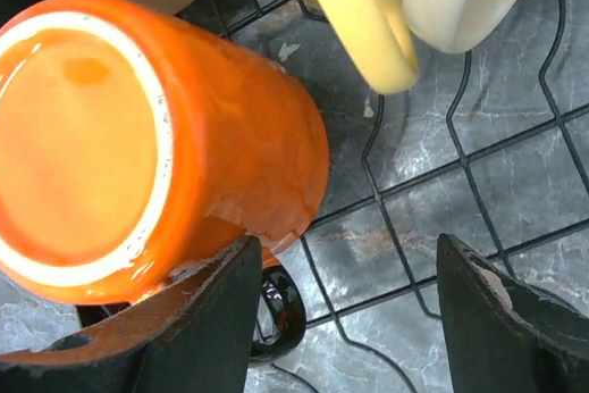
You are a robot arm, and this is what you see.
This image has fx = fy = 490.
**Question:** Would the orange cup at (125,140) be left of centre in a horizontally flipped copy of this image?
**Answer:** no

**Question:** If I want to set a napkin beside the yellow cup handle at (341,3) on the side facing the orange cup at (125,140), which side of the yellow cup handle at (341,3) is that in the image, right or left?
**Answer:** left

